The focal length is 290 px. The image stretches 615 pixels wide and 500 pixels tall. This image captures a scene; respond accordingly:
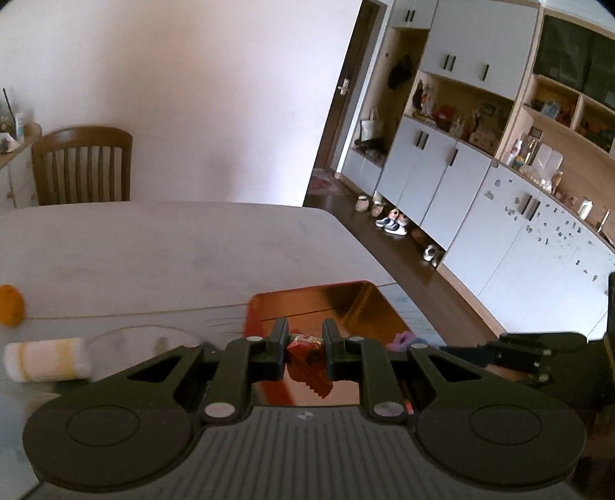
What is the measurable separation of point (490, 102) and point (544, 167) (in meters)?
0.77

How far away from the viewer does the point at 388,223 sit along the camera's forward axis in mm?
2442

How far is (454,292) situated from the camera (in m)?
1.95

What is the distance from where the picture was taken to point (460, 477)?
0.108 ft

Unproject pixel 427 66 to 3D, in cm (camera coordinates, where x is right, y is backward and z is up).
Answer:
(103.8, -188.6, 160.2)

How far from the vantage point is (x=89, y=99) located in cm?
74.0

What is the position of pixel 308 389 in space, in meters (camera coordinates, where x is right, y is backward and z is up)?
(0.005, -0.307, -0.153)

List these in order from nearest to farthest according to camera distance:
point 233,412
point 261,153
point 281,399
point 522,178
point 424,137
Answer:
point 233,412, point 281,399, point 261,153, point 522,178, point 424,137

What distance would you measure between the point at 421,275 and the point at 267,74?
1705 millimetres

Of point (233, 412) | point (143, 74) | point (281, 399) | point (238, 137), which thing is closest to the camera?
point (233, 412)

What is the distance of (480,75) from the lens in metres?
1.49

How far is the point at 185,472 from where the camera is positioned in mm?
37

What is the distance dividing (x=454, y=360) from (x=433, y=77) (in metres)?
2.73

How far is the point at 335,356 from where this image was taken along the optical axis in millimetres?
104

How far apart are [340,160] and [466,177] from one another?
61.70 inches

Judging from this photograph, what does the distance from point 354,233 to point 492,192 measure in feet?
3.68

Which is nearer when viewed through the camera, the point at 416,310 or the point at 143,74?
the point at 416,310

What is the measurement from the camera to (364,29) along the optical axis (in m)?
2.28

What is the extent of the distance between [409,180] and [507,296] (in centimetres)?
125.1

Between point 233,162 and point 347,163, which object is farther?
point 347,163

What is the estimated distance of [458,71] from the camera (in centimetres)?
164.6

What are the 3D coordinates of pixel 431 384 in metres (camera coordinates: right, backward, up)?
(0.035, -0.068, -0.035)

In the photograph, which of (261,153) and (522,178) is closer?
(261,153)
